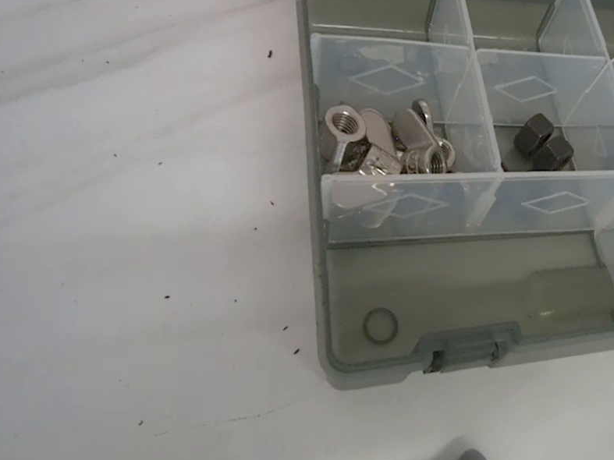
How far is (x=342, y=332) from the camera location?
0.771ft

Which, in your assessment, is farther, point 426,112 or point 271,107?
point 271,107

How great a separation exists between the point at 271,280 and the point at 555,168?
152 mm

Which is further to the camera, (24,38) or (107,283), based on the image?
(24,38)

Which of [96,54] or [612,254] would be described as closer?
[612,254]

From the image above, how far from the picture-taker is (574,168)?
0.27m

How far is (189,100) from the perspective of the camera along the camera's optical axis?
0.29 meters

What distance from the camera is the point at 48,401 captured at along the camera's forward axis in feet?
0.76

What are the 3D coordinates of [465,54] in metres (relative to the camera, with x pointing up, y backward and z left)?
(0.076, -0.231, -0.072)

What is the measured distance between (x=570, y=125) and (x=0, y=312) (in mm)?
271

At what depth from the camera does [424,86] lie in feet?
0.83

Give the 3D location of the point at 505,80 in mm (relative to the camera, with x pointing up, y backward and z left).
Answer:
(70, -246, -98)

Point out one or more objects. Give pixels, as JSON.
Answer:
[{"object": "smoky-grey organizer box", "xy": [538, 339]}]

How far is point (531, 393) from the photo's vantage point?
22.3 centimetres

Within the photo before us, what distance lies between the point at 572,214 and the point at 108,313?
20.5 centimetres

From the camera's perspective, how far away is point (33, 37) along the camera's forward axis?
30.0 centimetres

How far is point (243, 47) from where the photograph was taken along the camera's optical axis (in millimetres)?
302

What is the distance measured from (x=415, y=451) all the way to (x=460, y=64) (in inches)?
6.41
